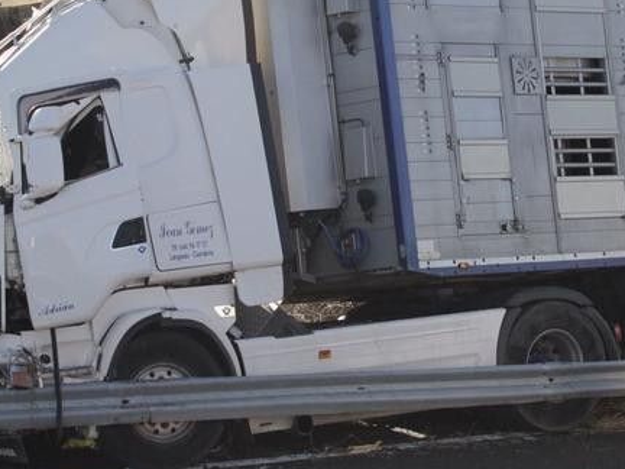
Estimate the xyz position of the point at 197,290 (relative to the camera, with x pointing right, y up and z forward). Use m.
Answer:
(-0.79, -0.38, 12.70)

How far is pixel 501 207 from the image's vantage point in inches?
536

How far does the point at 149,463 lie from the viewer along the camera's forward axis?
486 inches

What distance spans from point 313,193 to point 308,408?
1.74 meters

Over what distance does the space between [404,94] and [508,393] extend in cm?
229

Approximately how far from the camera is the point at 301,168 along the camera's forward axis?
527 inches

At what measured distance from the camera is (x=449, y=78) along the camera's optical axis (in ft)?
44.2

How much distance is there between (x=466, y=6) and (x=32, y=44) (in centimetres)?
324

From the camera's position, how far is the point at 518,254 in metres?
13.7

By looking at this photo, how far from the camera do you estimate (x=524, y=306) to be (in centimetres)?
1386

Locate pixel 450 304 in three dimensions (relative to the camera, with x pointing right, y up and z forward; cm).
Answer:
(106, -54, 1395)

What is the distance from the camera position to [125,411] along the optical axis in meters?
11.9

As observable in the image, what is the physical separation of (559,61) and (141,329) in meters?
4.01

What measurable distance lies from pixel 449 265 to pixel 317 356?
1.18 m

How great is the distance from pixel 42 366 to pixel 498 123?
3.88 m

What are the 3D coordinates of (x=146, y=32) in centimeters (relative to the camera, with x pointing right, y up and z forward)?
(-117, 143, 1290)

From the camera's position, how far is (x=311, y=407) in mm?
12513

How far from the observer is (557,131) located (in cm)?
1406
